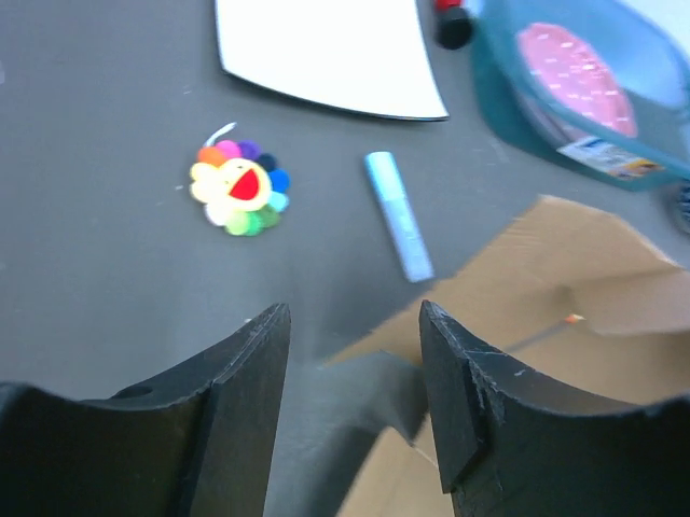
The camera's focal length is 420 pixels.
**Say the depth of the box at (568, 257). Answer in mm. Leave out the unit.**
202

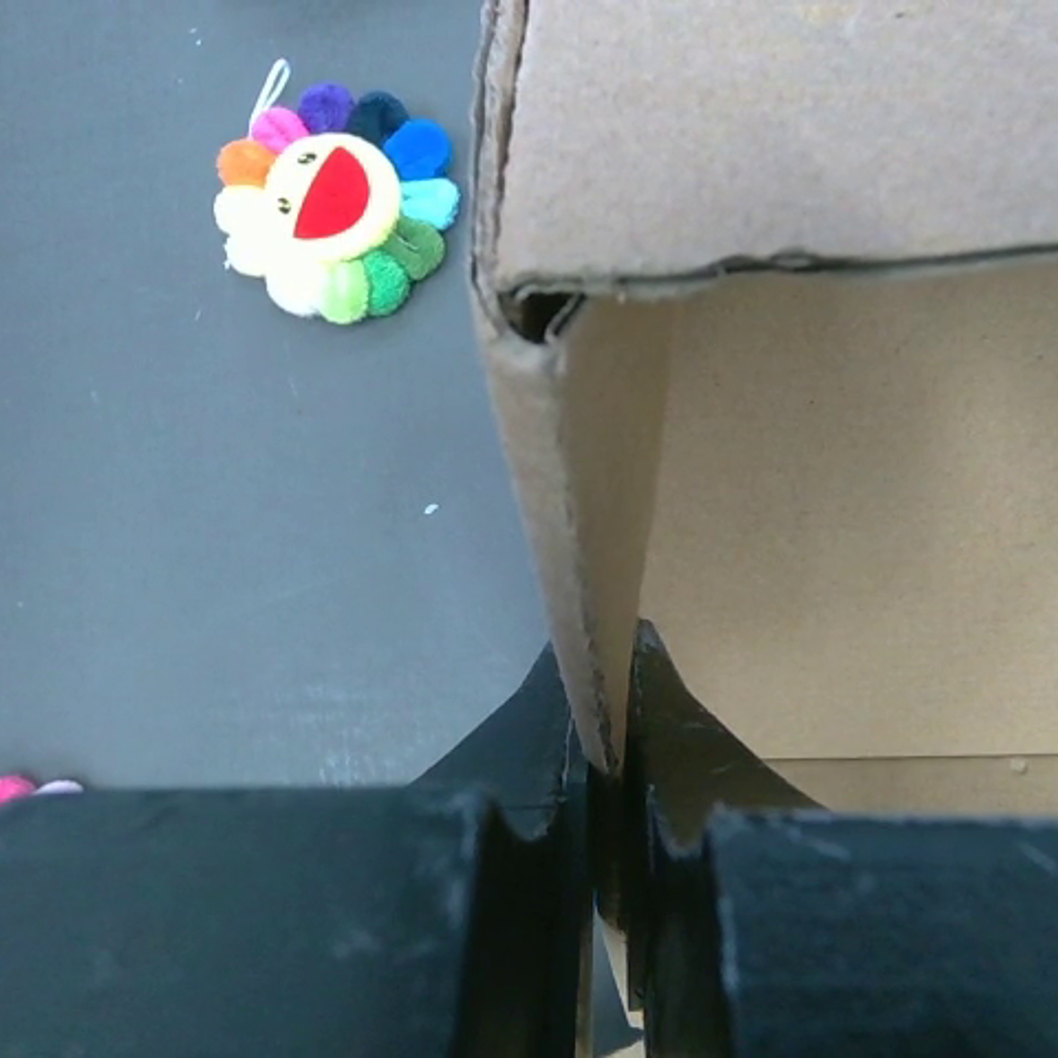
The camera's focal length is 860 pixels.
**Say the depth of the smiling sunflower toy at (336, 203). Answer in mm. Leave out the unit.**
248

